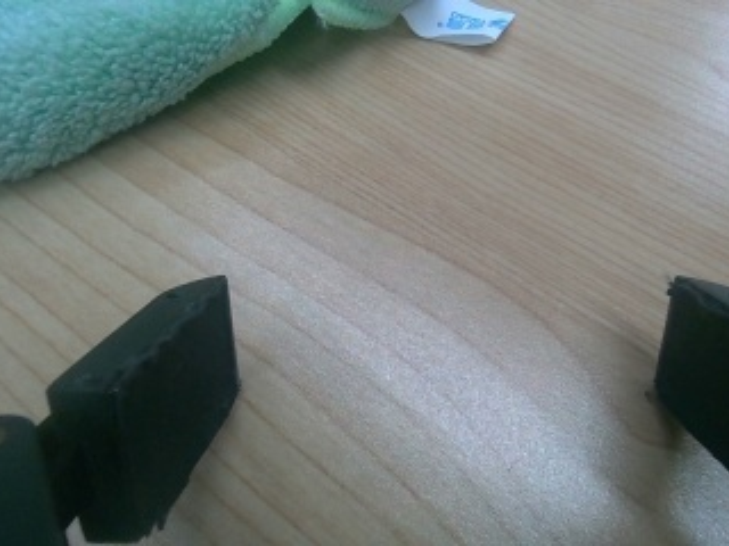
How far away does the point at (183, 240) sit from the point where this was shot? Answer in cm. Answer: 12.0 cm
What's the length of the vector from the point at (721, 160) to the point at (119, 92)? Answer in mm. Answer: 154 mm
